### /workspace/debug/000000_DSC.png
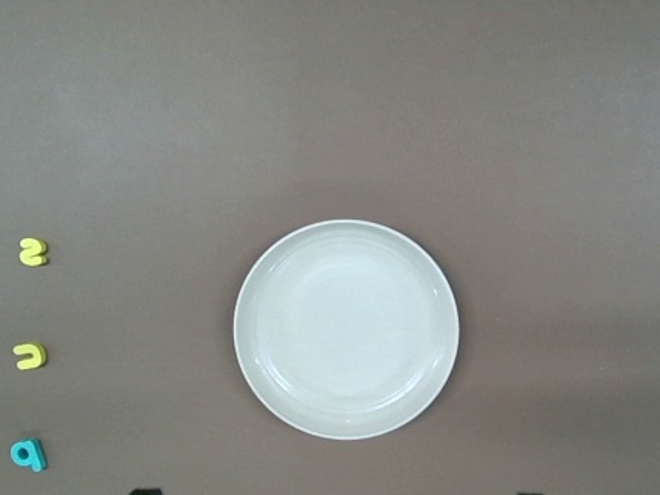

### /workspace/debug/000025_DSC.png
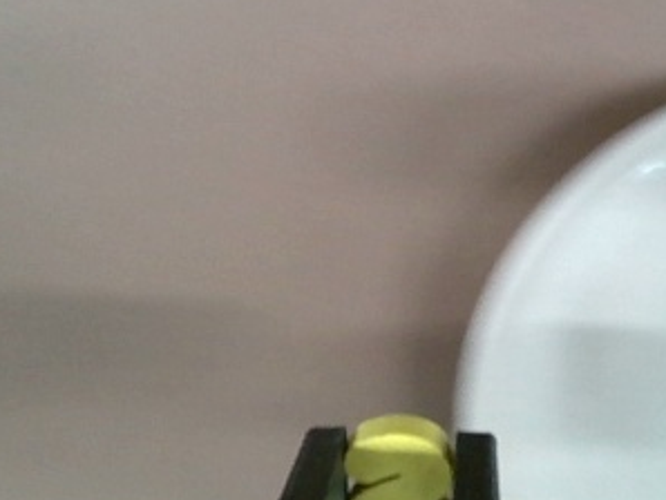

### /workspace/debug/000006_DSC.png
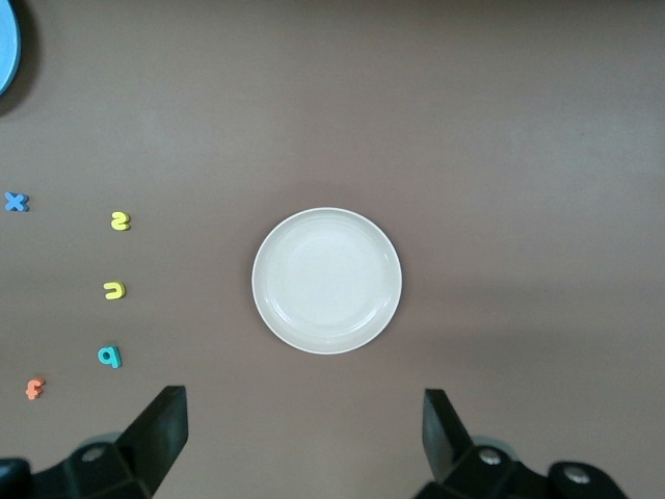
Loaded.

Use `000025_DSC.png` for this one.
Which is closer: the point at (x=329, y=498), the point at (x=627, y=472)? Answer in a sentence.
The point at (x=329, y=498) is closest.
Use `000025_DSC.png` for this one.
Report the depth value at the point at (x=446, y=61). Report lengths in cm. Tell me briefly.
About 23.5 cm from the camera.
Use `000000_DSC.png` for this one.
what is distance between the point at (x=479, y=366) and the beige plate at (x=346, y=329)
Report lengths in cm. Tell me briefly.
Around 12.7 cm.
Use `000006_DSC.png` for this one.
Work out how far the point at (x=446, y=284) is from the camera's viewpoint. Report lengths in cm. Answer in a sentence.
It's about 55.5 cm away.
